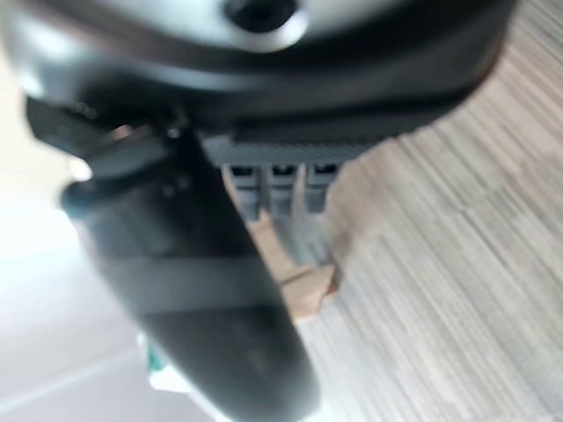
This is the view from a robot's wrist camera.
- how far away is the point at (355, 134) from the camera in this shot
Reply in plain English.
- The depth at the point at (355, 134) is 7.4 cm.
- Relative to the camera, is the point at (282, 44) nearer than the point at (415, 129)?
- Yes.
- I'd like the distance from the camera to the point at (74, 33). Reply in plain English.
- The distance between the lens and the point at (74, 33) is 5.1 cm.
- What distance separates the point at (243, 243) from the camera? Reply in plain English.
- The camera sees the point at (243, 243) at a depth of 7.3 cm.
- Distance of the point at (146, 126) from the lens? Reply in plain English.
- From the viewpoint of this photo, the point at (146, 126) is 6.0 cm away.
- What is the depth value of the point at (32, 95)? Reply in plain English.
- Relative to the camera, the point at (32, 95) sits at a depth of 6.6 cm.
